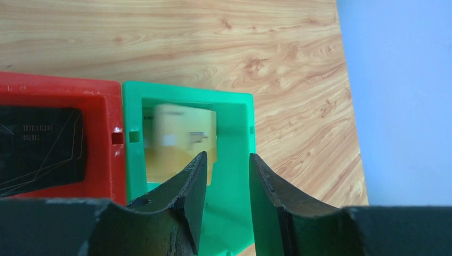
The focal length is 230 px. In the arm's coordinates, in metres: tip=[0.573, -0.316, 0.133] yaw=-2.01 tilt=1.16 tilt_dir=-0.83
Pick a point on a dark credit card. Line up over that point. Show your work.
Dark credit card: at (42, 145)
Going straight down, the gripper lands at: (181, 157)
Error right in the picture ≈ -0.092 m
Error up in the picture ≈ 0.006 m
Picture right, in the arm's axes = (cos(yaw), sin(yaw)) = (cos(-2.01), sin(-2.01)) = (-0.425, -0.905)
Picture up, in the arm's axes = (-sin(yaw), cos(yaw)) = (0.905, -0.425)
Move = error right × picture right + error up × picture up = -0.092 × (-0.425, -0.905) + 0.006 × (0.905, -0.425) = (0.045, 0.081) m
New position = tip + move = (0.573, -0.316) + (0.045, 0.081) = (0.618, -0.235) m
Length of the move = √(0.045² + 0.081²) = 0.093 m
Lined up before moving (within 0.02 m)? 0.093 ≥ 0.02, so no
